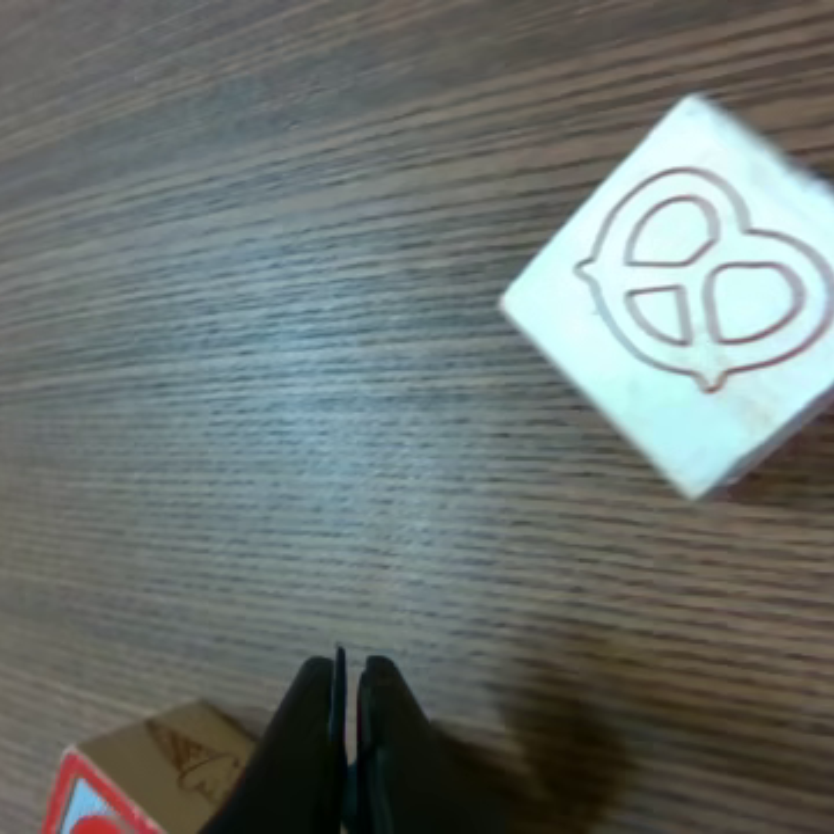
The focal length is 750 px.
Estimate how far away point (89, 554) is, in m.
0.164
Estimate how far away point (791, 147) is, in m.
0.099
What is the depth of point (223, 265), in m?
0.149
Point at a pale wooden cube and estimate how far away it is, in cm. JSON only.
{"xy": [719, 293], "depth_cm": 7.3}
